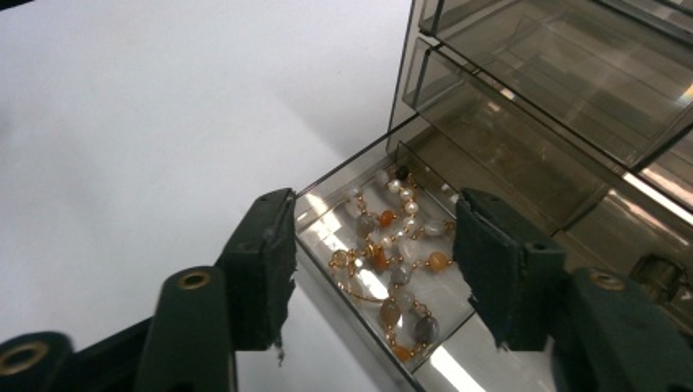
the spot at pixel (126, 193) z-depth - 169 millimeters.
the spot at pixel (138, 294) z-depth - 145 millimeters.
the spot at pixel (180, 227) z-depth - 161 millimeters.
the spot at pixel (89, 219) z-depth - 161 millimeters.
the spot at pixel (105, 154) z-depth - 181 millimeters.
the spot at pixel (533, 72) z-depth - 100 millimeters.
